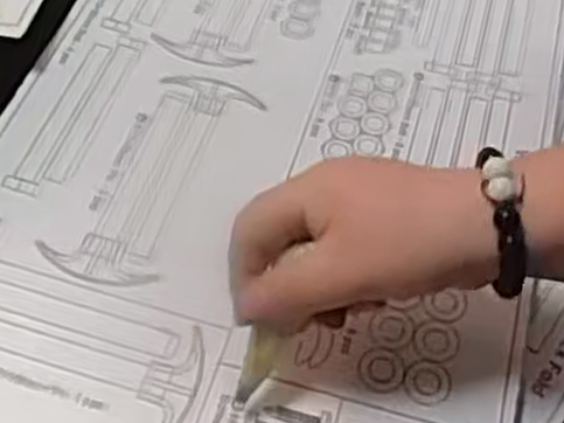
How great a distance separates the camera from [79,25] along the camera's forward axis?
52.2cm

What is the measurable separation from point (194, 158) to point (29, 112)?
0.295ft

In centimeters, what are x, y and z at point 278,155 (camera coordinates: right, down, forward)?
(-0.2, -2.9, 48.0)

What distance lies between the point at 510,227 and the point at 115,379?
0.592ft

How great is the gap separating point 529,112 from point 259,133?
0.482ft

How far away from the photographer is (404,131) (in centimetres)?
49.5

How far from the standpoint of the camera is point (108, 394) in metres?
0.406

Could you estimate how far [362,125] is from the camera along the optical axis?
0.495 meters

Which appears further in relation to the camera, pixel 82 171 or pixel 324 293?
pixel 82 171

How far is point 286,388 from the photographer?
0.410 metres

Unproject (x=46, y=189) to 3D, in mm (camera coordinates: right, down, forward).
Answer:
(-115, -12, 461)

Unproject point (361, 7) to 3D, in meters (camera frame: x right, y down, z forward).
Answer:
(0.047, -0.122, 0.547)

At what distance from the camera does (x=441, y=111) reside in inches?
19.74

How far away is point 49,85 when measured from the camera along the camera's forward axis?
1.630ft

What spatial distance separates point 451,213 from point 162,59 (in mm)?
226

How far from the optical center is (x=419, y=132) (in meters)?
0.494

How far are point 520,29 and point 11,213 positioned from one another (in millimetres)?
304

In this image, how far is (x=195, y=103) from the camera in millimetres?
497

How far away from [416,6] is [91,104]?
20.1cm
